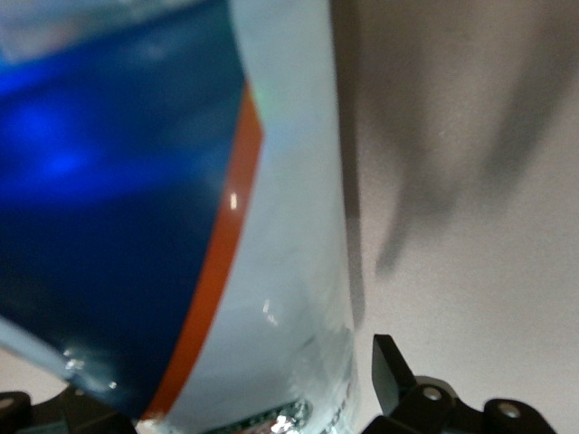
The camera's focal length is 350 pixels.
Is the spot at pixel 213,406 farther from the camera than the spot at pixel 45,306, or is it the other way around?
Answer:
The spot at pixel 213,406
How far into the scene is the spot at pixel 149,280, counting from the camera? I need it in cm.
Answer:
9.0 cm
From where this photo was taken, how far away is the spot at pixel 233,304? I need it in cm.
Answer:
10.3 cm
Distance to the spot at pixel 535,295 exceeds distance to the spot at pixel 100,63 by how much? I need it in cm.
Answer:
8.9 cm
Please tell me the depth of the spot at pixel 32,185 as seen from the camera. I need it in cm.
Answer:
7.8 cm
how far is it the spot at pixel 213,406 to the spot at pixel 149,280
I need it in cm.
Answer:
4.7 cm
